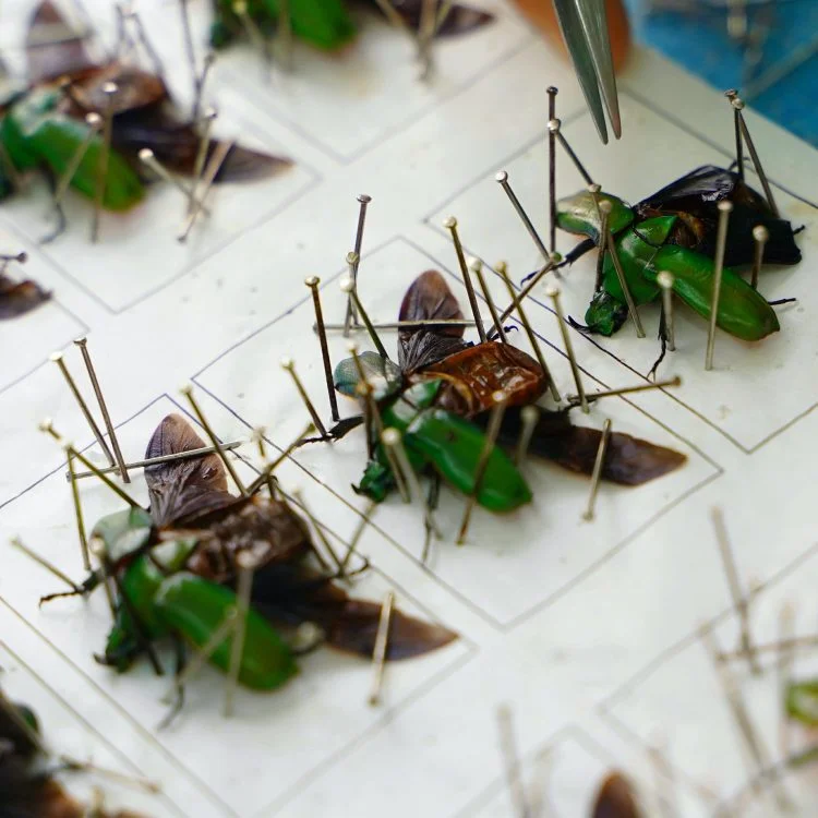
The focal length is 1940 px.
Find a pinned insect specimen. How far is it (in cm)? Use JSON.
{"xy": [211, 568], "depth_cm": 25.3}
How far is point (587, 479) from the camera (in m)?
0.263
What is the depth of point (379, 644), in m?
0.252
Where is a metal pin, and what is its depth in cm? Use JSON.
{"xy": [161, 458], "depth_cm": 27.2}
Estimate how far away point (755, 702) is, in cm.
24.3
